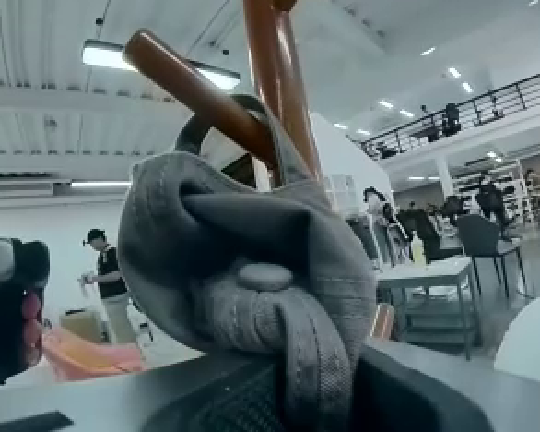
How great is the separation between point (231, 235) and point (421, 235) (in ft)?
8.53

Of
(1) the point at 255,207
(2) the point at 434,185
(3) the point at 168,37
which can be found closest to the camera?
(1) the point at 255,207

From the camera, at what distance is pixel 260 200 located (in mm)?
99

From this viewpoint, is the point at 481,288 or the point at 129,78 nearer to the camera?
the point at 481,288

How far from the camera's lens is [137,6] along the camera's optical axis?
156.5cm

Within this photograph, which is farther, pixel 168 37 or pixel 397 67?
pixel 397 67

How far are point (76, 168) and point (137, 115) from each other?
189.5 cm

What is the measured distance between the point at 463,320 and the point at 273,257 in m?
2.16

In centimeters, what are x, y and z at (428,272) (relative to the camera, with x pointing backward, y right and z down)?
(-188.9, 119.7, 45.4)

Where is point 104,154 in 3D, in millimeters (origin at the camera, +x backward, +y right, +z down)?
(-3898, -2465, -863)

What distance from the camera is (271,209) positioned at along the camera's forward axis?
9.8 cm

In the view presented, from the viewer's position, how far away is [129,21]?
1.69m

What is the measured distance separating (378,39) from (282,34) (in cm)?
261.5

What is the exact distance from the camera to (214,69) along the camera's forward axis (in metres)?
2.04

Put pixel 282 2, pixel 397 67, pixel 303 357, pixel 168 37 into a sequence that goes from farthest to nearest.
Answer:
pixel 397 67 → pixel 168 37 → pixel 282 2 → pixel 303 357

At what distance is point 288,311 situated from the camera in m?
0.09

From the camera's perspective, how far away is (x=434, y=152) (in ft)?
15.14

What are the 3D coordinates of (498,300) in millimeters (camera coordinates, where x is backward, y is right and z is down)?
(-1869, 1946, 783)

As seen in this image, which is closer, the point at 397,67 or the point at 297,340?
the point at 297,340

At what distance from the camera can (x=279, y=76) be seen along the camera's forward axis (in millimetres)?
161

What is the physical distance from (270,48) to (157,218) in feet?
0.42

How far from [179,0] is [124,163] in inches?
121.21

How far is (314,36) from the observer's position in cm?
205.3
